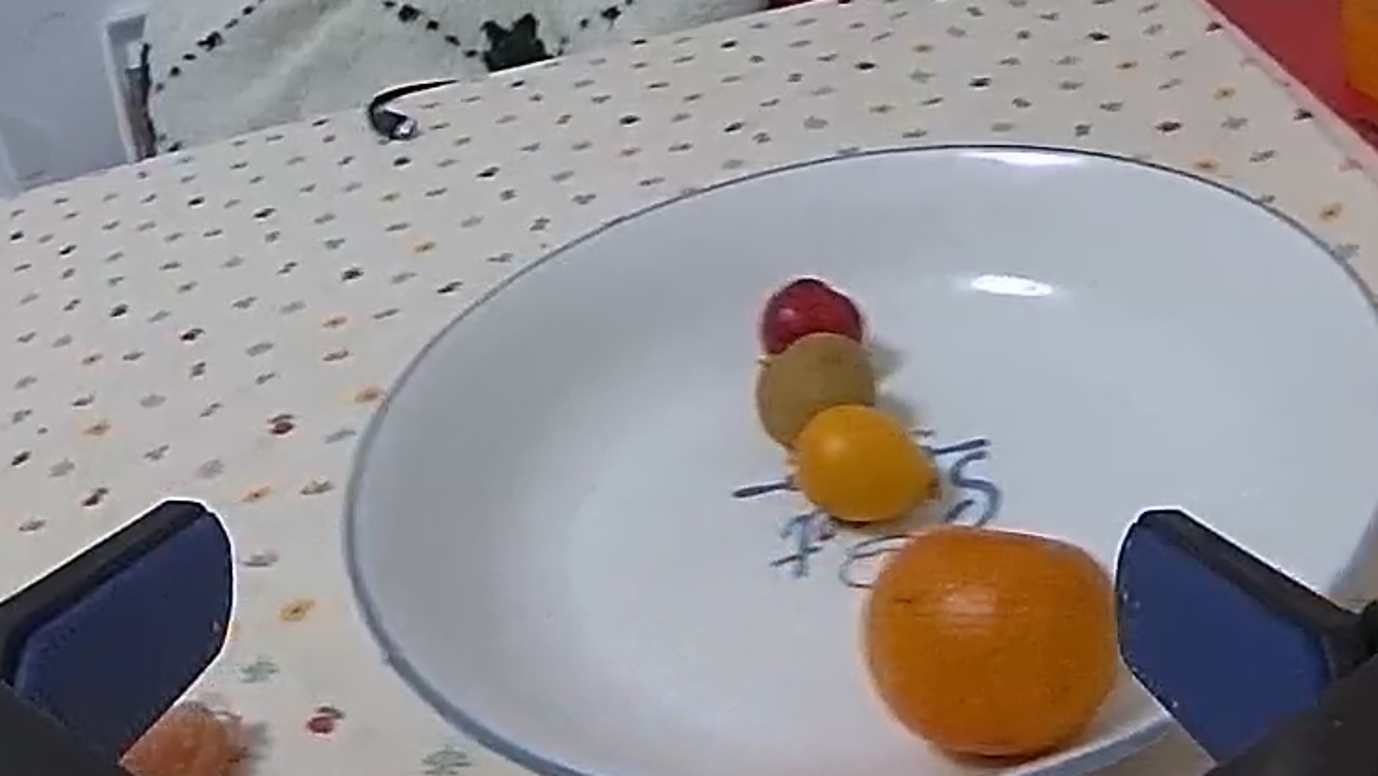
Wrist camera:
The answer for where the white plate @ (x=581, y=536) is vertically in the image relative to the brown fruit @ (x=828, y=369) is down.
To place the white plate @ (x=581, y=536) at the brown fruit @ (x=828, y=369), the robot would have to move it horizontally to the right in the image.
Which way the orange @ (x=860, y=462) moves to reach the white plate @ (x=581, y=536), left or right in the image: left.
